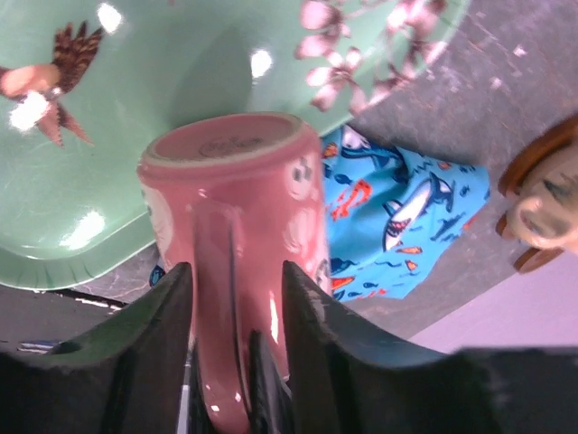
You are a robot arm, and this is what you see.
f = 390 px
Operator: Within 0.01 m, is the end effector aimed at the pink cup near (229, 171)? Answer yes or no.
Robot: no
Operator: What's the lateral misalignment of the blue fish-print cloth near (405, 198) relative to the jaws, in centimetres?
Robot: About 12.1 cm right.
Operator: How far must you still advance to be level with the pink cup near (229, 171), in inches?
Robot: 1.0 in forward.
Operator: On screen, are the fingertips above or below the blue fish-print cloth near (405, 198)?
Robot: In the photo, the fingertips are below the blue fish-print cloth near (405, 198).
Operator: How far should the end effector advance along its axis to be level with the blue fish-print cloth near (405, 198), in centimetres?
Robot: 10.6 cm.
